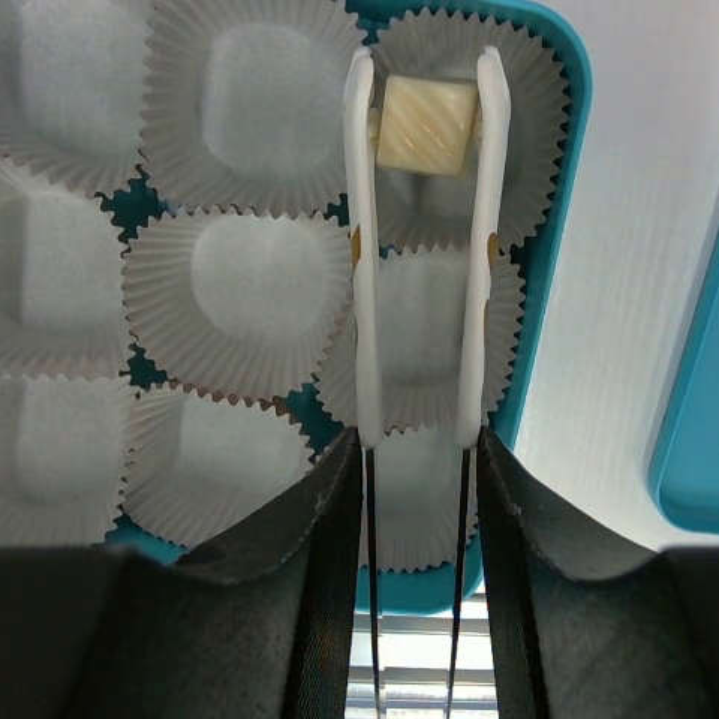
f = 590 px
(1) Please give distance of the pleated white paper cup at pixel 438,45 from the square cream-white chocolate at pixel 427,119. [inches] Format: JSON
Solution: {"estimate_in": 1.7}
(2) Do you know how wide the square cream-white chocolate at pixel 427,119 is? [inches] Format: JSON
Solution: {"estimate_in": 0.9}
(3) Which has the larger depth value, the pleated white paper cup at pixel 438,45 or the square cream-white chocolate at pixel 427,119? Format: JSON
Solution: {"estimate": "pleated white paper cup"}
